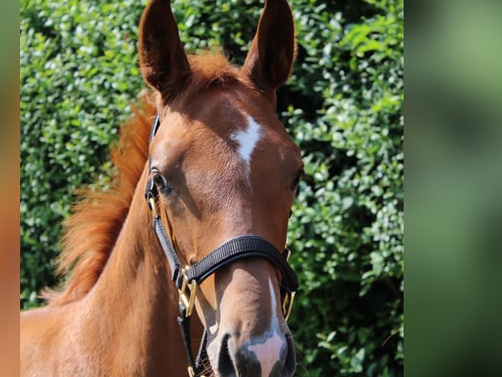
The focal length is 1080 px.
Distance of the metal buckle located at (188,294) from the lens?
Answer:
I'd say 136.4 cm.
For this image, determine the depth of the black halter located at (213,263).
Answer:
About 130.0 cm from the camera.
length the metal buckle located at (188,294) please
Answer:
About 6.3 cm.
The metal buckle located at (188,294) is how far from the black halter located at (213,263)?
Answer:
Just about 8.3 cm.
